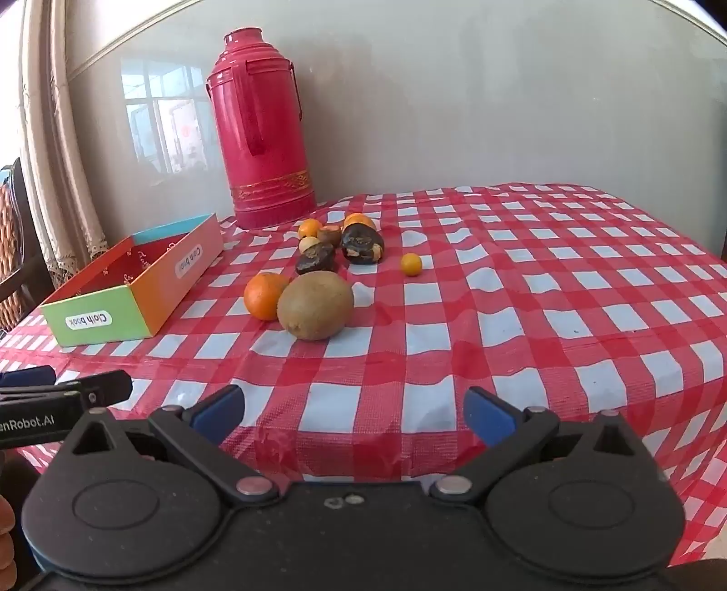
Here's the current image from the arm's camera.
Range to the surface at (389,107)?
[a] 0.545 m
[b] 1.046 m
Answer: [a] 0.545 m
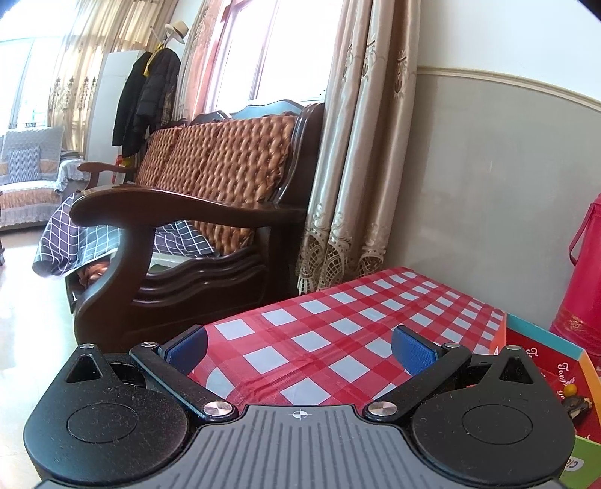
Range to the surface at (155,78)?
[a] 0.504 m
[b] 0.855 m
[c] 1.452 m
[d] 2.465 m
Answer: [c] 1.452 m
